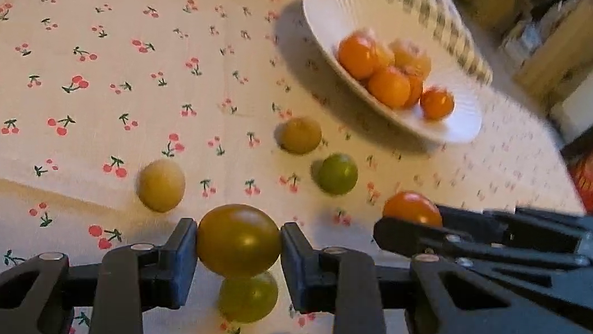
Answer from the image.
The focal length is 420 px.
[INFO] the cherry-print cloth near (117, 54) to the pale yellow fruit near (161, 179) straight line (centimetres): 11.8
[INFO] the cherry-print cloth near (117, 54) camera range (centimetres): 29.1
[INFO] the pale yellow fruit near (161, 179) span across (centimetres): 2.6
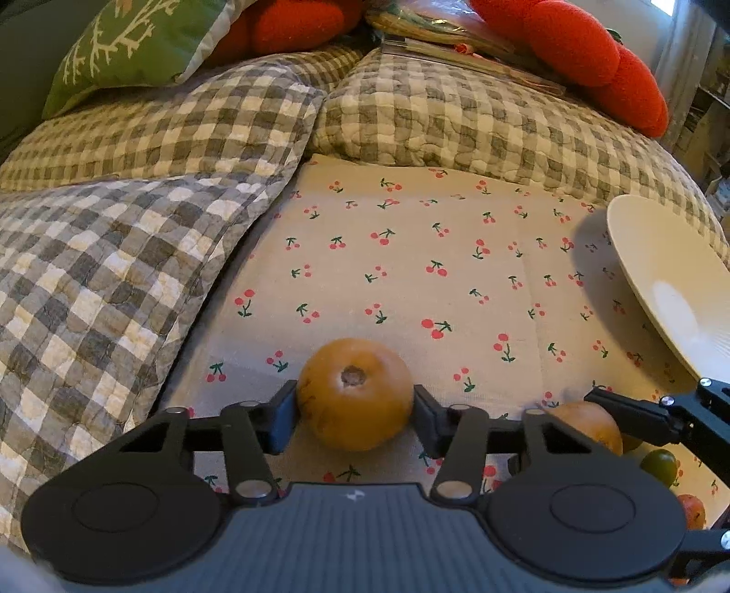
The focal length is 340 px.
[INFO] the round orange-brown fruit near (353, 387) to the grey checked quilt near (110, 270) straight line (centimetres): 13.8
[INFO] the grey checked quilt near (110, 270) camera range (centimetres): 14.4
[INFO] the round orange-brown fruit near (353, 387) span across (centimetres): 4.5
